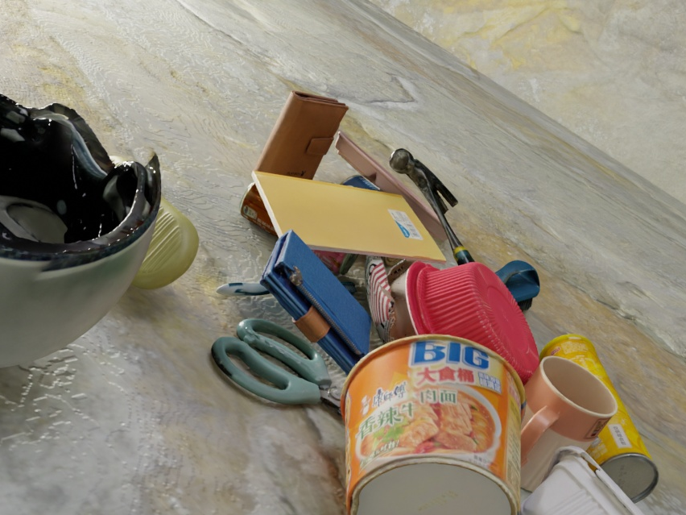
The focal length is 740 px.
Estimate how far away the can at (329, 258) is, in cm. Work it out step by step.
Edges: (248, 188), (372, 188)
Actual size across the line of sight: about 14.8 cm
Apparent size = 372 - 248 = 124 px
Depth = focal length * actual size / apparent size = 740 * 14.8 / 124 = 88.3 cm
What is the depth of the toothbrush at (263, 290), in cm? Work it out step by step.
Edges: (216, 289), (355, 286)
Actual size across the line of sight: about 14.8 cm
Apparent size = sqrt((355 - 216)^2 + (289 - 286)^2) = 139 px
Depth = focal length * actual size / apparent size = 740 * 14.8 / 139 = 78.8 cm
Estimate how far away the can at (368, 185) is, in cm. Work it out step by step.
Edges: (350, 176), (396, 260)
Actual size across the line of sight: about 12.5 cm
Apparent size = sqrt((396 - 350)^2 + (260 - 176)^2) = 96 px
Depth = focal length * actual size / apparent size = 740 * 12.5 / 96 = 96.4 cm
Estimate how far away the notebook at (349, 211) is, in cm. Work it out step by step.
Edges: (252, 175), (445, 259)
Actual size across the line of sight: about 24.5 cm
Apparent size = sqrt((445 - 252)^2 + (259 - 175)^2) = 210 px
Depth = focal length * actual size / apparent size = 740 * 24.5 / 210 = 86.3 cm
